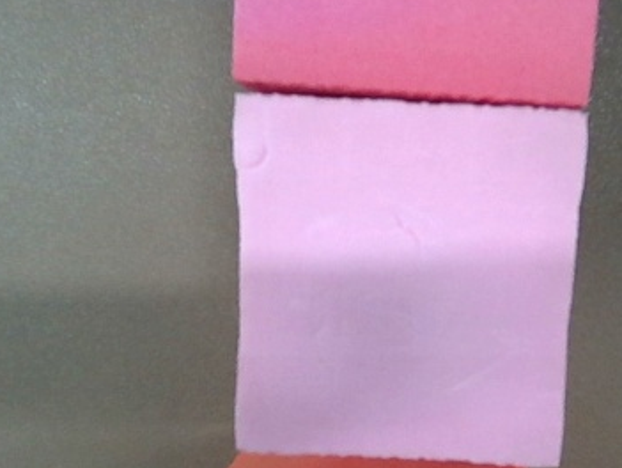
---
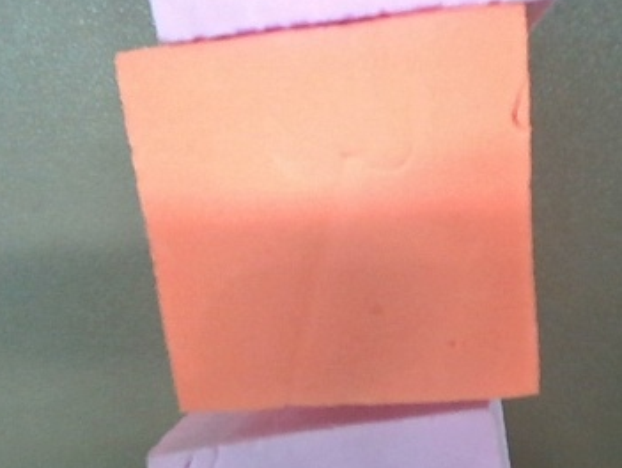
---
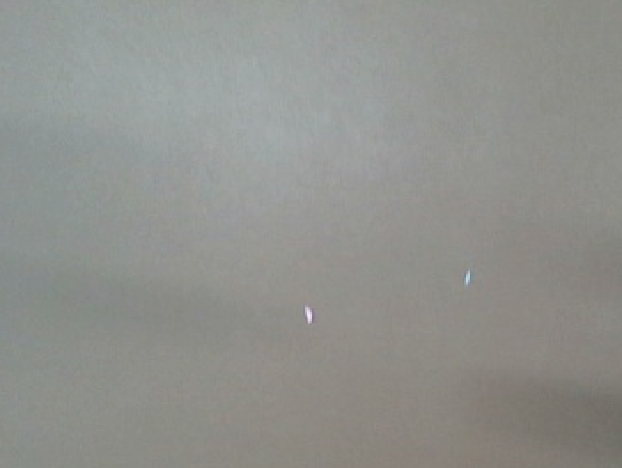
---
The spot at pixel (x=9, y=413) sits 48.8cm from the camera.
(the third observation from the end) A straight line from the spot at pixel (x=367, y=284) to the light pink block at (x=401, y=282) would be 0.6cm long.
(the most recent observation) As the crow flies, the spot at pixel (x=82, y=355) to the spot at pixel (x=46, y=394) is 4.0cm.
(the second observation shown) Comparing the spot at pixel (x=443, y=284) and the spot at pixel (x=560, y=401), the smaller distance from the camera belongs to the spot at pixel (x=443, y=284).
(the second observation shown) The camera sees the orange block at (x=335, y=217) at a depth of 10.4cm.
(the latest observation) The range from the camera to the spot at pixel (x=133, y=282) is 45.6cm.
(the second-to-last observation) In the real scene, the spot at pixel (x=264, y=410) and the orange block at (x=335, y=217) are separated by 4.0cm, point to point.
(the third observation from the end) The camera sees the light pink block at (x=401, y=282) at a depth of 12.0cm.
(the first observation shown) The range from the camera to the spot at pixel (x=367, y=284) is 12.1cm.
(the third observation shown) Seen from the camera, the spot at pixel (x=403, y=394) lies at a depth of 41.4cm.
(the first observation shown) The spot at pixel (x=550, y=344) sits 11.8cm from the camera.
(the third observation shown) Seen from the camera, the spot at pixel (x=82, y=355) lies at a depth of 46.9cm.
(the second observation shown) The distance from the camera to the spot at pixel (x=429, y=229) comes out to 10.2cm.
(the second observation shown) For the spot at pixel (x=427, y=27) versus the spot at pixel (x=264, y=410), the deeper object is the spot at pixel (x=264, y=410).
